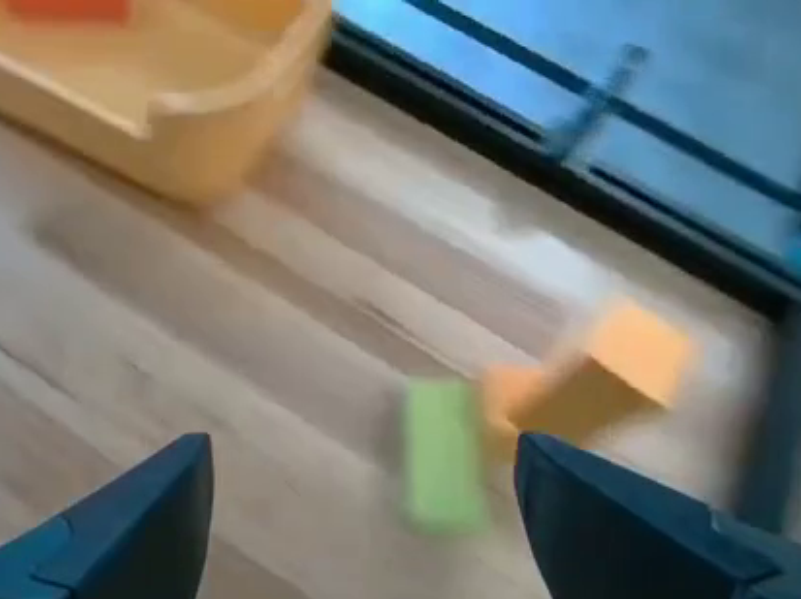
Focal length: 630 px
<question>Someone wants to drag the yellow tray near (194, 126) to the yellow-green block near (445, 487). Do they drag it right or left in the picture?</question>
<answer>right</answer>
<question>robot gripper, avoid the yellow-green block near (445, 487): which vertical image direction?</question>
<answer>up</answer>
<question>Based on this camera view, which vertical direction (down or up) decreases the gripper's distance from the yellow tray near (194, 126)?</question>
<answer>up</answer>
